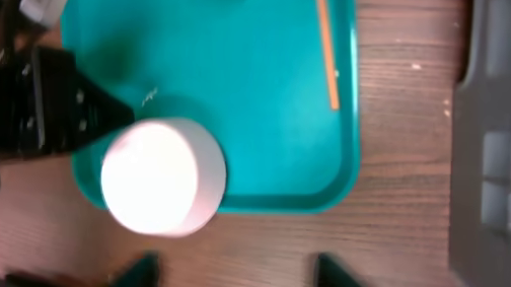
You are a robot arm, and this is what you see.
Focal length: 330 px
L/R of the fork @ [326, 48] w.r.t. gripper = Right.
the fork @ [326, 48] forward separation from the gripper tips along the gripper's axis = 8.8 in.
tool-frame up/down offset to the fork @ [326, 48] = Up: 1.2 in.
